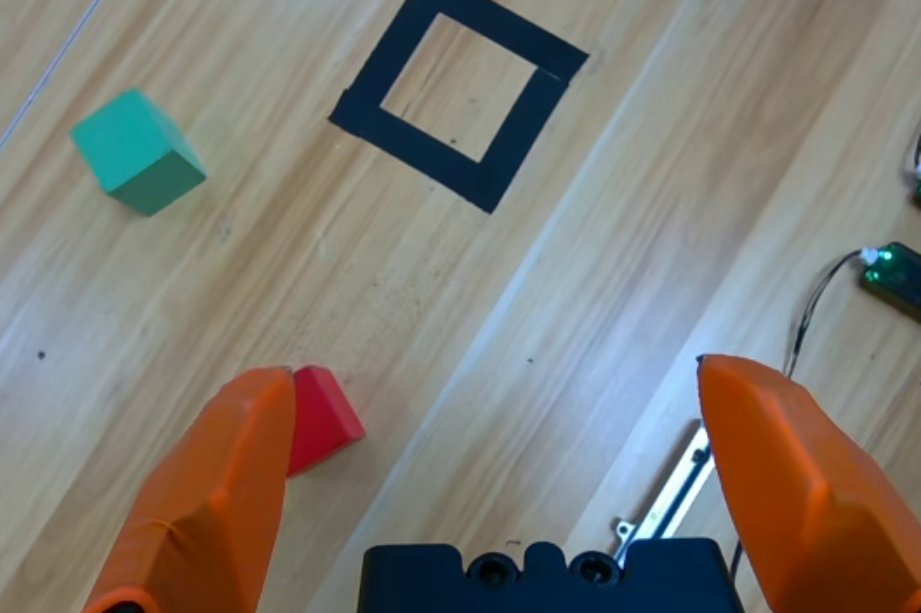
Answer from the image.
Q1. If a wiper moved rightward across the whole photo, which would it pass later, the black tape rectangle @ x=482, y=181 or the teal-green cube @ x=141, y=160? Answer in JSON.
A1. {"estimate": "the black tape rectangle"}

Q2. If a divider is placed between the black tape rectangle and the teal-green cube @ x=141, y=160, on which side of it in the image does the teal-green cube @ x=141, y=160 end up, right or left? Answer in JSON.
A2. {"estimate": "left"}

